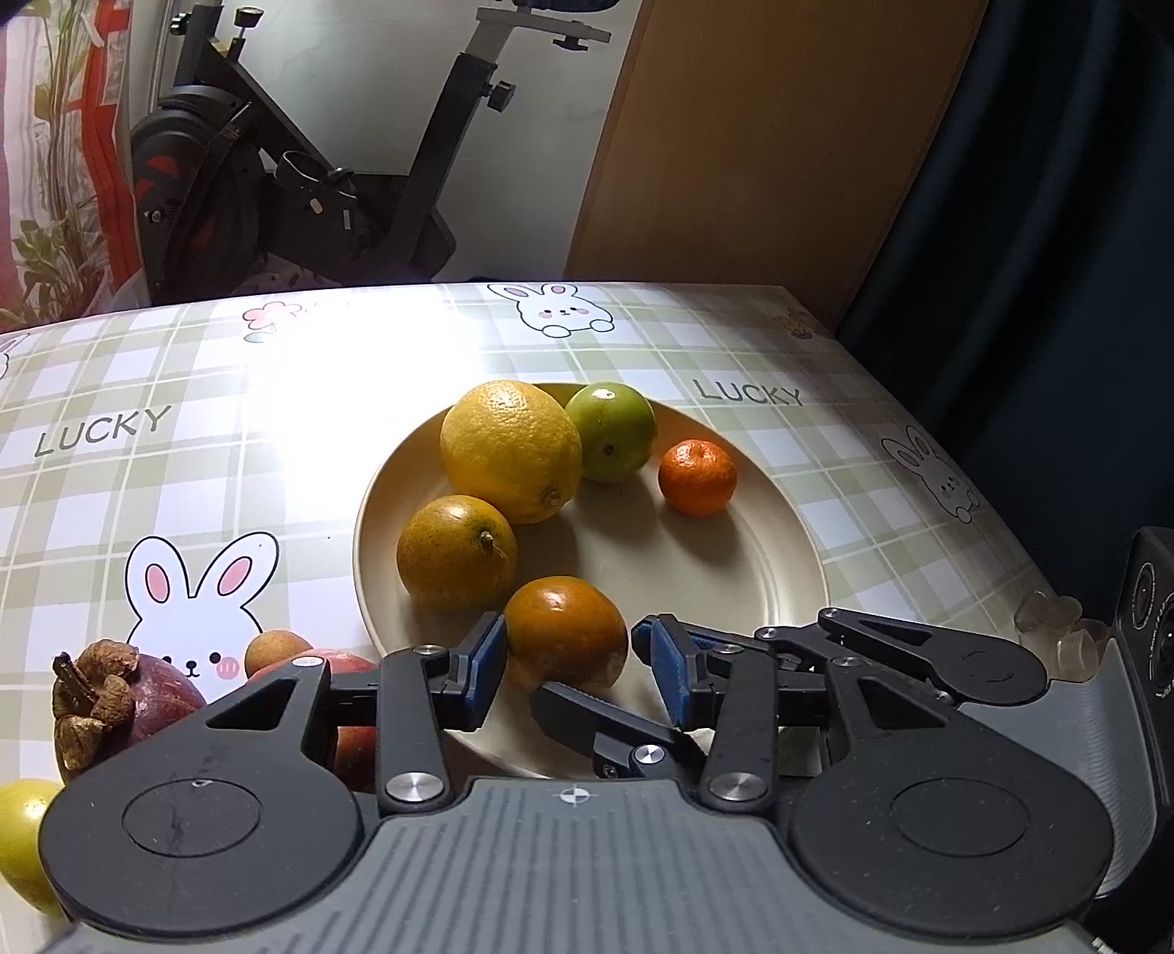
closer one? the big yellow citrus / the dark orange
Answer: The dark orange.
How much distance separates the camera from the mangosteen, in centimetres?
Answer: Roughly 10.1 cm.
how far between the big yellow citrus at pixel x=512, y=450 and the dark orange at pixel x=563, y=630
[centimetres]
Answer: Roughly 7.9 cm.
Is the mandarin more than 9.2 cm in width? Return a boolean.
Answer: False
Which is closer to where the photo was taken from, the exercise bike or the beige plate?
Answer: The beige plate.
camera to the green fruit distance pls
[centimetres]
Answer: Roughly 23.8 cm.
